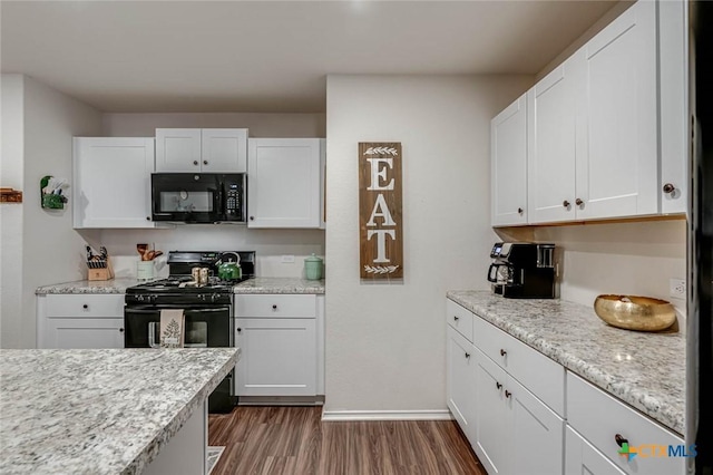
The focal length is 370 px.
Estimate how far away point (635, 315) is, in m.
1.445
